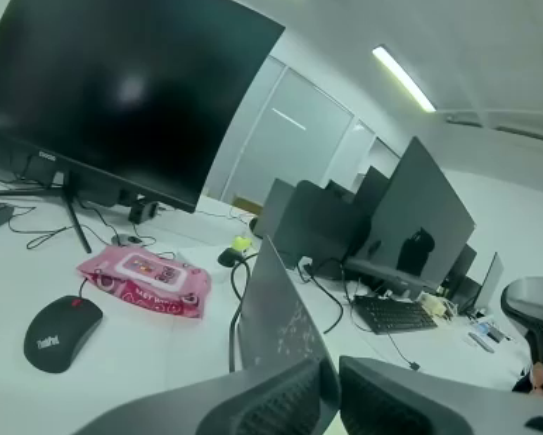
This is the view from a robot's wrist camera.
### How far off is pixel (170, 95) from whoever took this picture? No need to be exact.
~342 millimeters

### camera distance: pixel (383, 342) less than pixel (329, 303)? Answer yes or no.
yes

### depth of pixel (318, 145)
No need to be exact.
~3182 millimeters

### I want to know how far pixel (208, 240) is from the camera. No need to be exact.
~615 millimeters

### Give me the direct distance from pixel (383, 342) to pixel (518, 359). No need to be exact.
~1158 millimeters

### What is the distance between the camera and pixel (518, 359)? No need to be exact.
~501 millimeters

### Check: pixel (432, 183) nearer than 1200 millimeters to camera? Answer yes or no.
yes

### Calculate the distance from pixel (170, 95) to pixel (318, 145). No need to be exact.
~3097 millimeters

